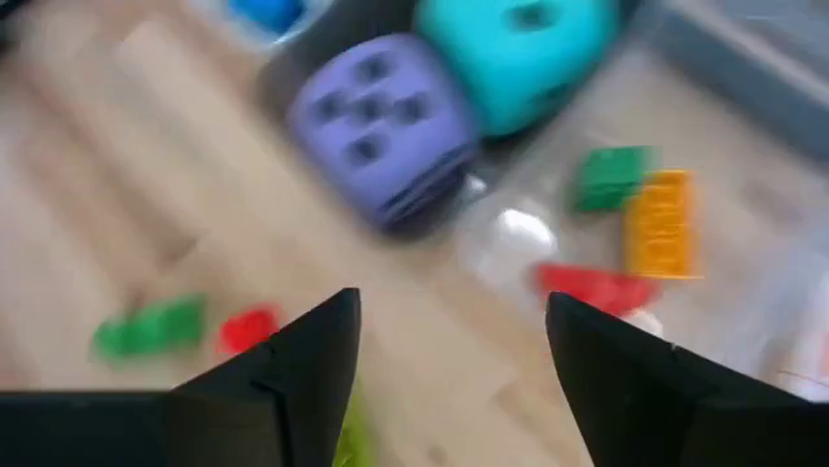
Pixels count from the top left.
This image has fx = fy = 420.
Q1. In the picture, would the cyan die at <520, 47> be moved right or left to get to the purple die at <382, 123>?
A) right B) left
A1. B

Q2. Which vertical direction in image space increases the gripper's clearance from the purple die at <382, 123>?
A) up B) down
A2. B

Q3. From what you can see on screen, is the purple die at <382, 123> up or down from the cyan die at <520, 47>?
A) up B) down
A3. B

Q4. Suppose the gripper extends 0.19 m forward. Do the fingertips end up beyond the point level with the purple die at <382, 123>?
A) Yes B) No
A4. A

